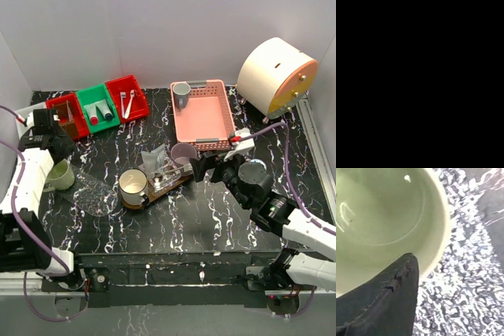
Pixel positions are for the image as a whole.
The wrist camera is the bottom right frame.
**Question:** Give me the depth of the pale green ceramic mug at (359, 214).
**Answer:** 250 millimetres

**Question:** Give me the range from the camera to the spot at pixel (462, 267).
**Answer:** 293 millimetres

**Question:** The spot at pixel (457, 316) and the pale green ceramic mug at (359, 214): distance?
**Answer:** 123 millimetres

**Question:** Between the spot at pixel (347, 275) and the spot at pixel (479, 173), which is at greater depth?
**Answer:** the spot at pixel (479, 173)

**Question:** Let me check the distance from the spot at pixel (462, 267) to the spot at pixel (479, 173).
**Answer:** 79 millimetres

